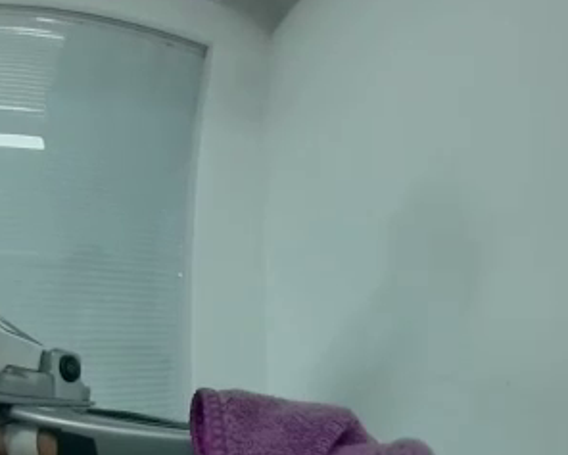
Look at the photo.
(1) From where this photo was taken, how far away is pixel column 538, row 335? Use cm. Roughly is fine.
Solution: That's 39 centimetres.
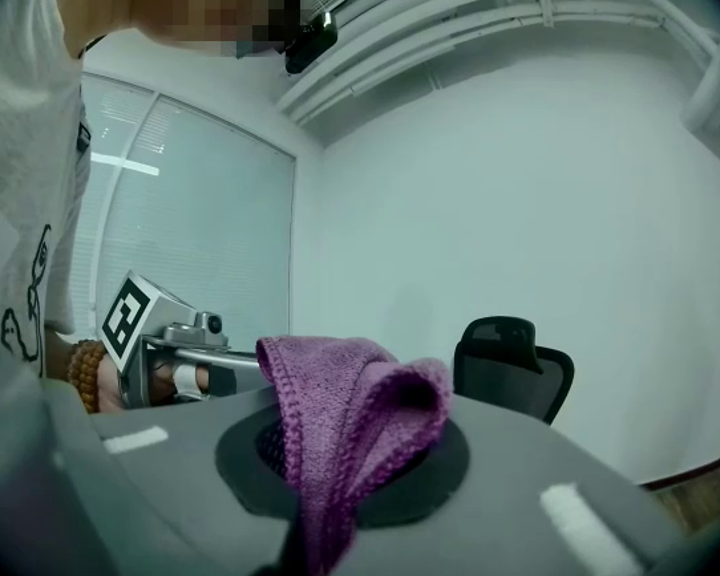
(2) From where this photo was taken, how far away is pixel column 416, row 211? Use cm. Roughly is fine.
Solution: That's 134 centimetres.
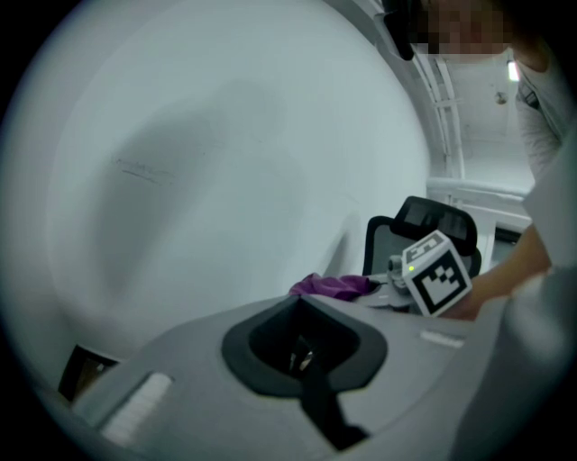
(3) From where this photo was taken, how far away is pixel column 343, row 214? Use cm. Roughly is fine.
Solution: That's 69 centimetres.
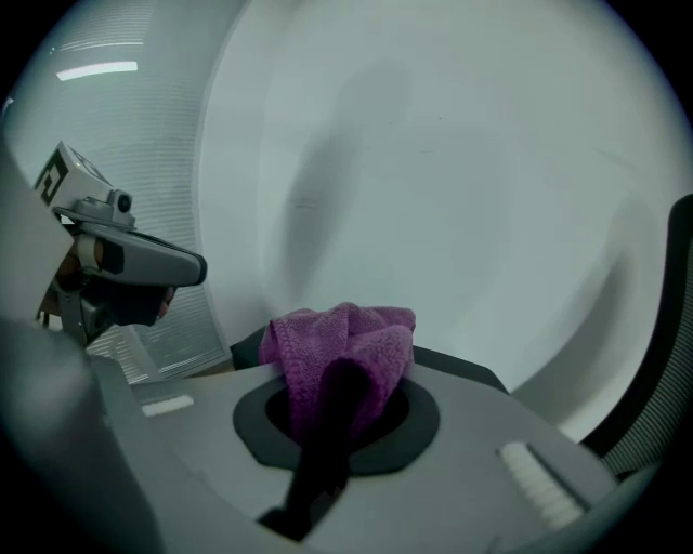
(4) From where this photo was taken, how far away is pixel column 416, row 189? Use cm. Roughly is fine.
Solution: That's 32 centimetres.
